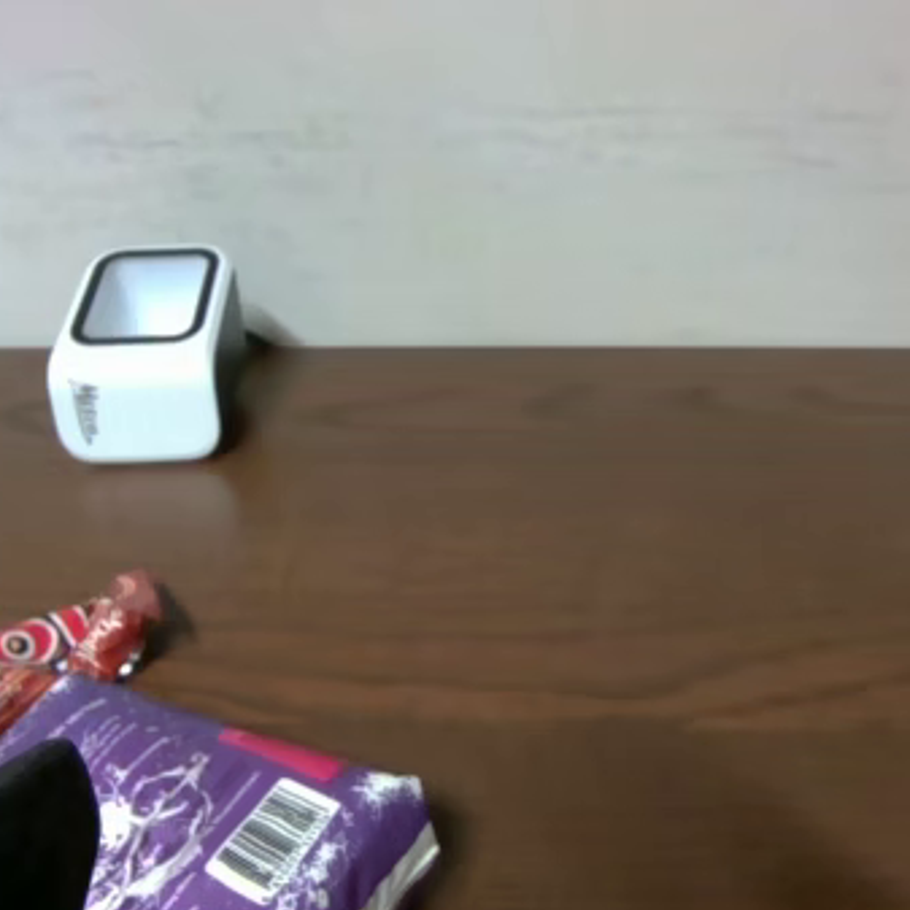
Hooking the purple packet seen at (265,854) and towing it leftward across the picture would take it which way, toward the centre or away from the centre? Away from the centre
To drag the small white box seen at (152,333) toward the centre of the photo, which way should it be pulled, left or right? Right
